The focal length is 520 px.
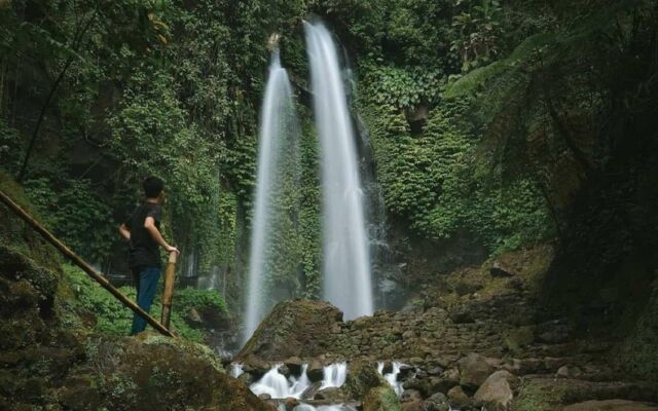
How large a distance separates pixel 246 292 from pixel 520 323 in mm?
7534

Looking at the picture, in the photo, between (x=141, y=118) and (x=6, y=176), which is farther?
(x=141, y=118)

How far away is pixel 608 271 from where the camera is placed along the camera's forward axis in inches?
312

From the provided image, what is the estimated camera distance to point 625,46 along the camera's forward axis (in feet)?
25.5

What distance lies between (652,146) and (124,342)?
7.81m

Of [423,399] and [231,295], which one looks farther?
[231,295]

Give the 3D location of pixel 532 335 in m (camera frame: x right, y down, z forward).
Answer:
(3.17, 2.03, 8.05)

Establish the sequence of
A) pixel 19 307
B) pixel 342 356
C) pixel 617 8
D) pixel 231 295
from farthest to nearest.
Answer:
pixel 231 295
pixel 342 356
pixel 617 8
pixel 19 307

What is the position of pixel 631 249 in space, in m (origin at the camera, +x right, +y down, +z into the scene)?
(4.39, 0.63, 7.47)

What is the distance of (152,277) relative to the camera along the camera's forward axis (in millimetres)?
4477

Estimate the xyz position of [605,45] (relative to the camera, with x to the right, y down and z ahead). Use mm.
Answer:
(4035, -2337, 7531)

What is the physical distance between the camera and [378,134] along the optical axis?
18.7m

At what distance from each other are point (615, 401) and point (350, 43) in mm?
17883

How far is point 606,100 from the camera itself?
27.4ft

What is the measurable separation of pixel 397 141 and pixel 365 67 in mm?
3623

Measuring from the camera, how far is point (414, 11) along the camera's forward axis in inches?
829

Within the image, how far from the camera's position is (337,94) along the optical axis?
19203mm

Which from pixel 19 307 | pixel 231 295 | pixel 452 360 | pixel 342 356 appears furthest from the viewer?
pixel 231 295

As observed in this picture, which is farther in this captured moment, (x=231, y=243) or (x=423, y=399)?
(x=231, y=243)

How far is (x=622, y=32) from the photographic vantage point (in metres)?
7.62

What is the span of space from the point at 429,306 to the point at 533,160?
4020 millimetres

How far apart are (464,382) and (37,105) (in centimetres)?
1023

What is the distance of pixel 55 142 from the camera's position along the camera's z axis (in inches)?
443
